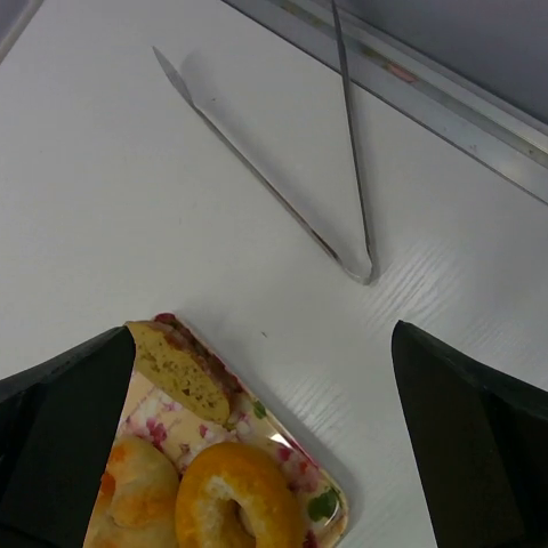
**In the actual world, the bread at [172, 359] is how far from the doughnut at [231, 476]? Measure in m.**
Approx. 0.090 metres

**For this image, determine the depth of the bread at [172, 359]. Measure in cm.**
Approx. 32.5 centimetres

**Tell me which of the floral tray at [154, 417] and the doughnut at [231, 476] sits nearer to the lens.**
The doughnut

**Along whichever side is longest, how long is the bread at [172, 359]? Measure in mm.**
Approx. 98 millimetres

